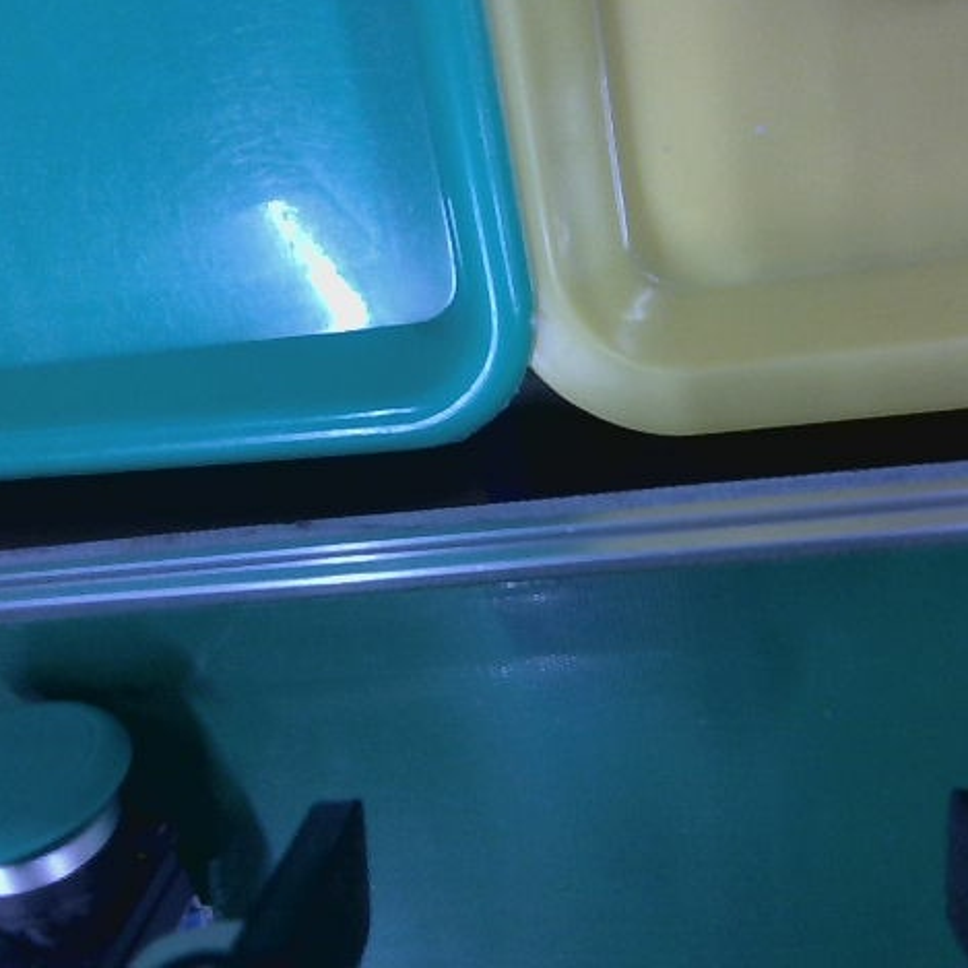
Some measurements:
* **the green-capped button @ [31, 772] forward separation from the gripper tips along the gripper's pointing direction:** 4 cm.
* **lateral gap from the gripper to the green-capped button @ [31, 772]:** Left 13 cm.
